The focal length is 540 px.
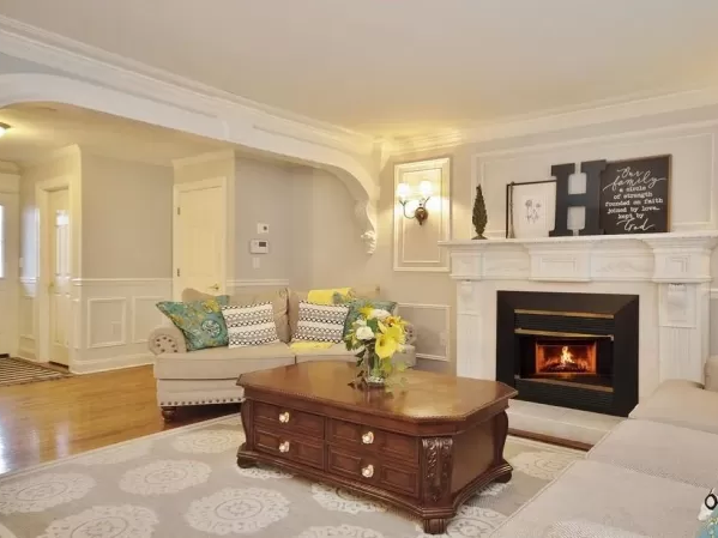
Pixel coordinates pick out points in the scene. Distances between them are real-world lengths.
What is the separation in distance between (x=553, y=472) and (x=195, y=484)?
5.99ft

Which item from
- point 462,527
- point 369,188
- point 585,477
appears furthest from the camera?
point 369,188

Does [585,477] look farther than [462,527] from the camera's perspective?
No

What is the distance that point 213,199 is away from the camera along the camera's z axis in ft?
18.8

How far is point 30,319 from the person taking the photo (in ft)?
21.5

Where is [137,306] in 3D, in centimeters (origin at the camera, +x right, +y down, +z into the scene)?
(-249, 42, 610)

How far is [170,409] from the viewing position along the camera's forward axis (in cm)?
385

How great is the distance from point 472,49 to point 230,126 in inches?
73.6

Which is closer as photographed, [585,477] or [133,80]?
[585,477]

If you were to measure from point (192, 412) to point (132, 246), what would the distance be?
271 cm

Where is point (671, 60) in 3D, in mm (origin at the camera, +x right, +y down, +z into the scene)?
(1862, -1241, 3136)

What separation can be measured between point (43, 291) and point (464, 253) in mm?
4888

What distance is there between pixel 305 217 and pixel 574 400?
3330mm

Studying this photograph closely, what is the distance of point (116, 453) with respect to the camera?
10.2ft

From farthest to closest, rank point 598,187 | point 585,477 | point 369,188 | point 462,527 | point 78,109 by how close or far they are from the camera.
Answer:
point 369,188, point 598,187, point 78,109, point 462,527, point 585,477

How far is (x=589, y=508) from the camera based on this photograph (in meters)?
1.48

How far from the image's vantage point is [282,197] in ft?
19.5

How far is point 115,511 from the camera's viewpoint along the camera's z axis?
239 centimetres

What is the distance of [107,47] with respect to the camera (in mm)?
3055

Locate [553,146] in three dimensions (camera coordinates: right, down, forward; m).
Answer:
(1.54, -0.97, 4.22)

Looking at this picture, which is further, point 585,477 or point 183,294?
point 183,294

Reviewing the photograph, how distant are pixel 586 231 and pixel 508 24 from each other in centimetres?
189

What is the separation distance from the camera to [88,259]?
568cm
